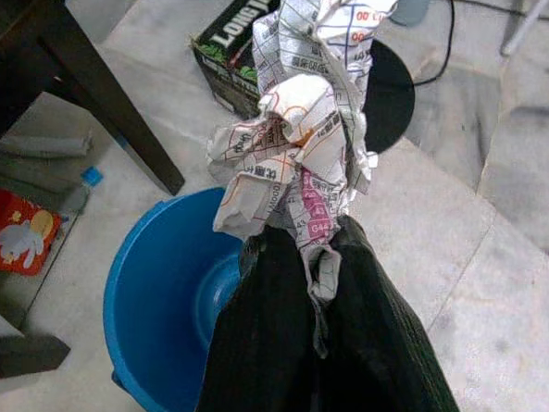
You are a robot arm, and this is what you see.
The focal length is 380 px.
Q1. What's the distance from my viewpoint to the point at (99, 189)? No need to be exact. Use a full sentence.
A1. The point at (99, 189) sits 28 in from the camera.

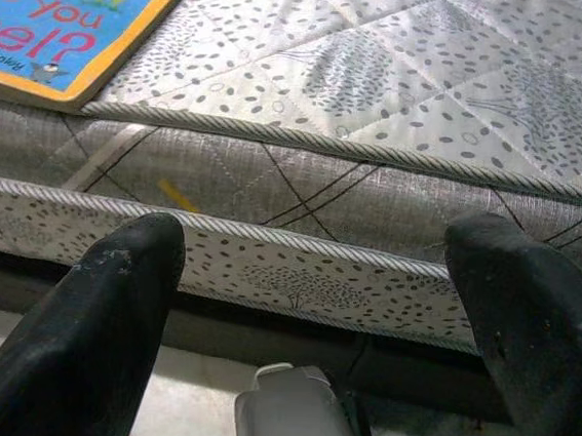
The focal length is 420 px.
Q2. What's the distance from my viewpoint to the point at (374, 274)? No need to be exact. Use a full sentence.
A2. The point at (374, 274) sits 12 in from the camera.

